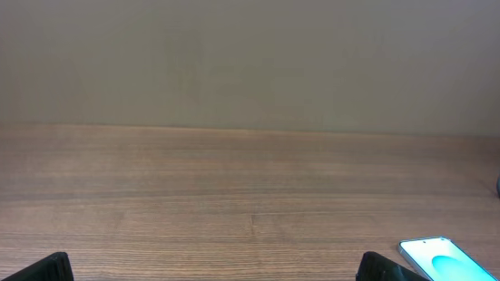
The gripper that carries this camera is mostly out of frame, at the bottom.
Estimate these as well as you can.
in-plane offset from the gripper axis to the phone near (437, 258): Right 24.6 cm; down 16.6 cm.
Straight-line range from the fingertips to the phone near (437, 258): 34.4 cm.
